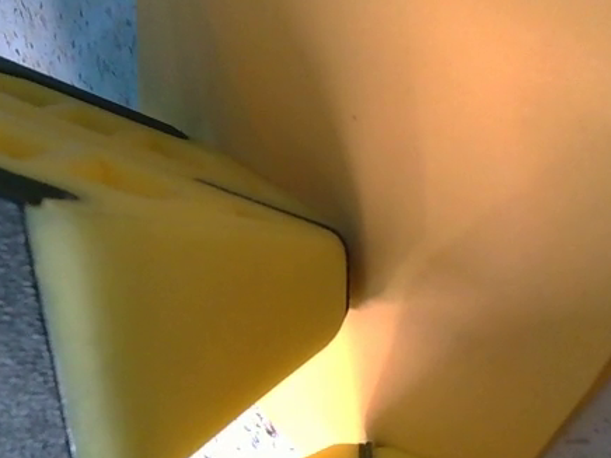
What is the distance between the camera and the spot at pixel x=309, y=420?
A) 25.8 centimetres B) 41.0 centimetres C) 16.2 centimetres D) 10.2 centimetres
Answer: D
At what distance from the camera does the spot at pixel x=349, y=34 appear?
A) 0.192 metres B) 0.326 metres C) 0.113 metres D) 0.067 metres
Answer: D
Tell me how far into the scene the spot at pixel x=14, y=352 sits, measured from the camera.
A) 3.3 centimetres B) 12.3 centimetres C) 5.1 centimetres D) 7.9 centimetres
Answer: C
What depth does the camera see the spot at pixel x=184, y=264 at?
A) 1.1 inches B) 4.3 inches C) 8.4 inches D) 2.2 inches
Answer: D
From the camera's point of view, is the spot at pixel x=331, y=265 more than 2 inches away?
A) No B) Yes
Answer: B
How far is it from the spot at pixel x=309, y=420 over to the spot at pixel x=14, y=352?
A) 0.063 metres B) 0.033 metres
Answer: A
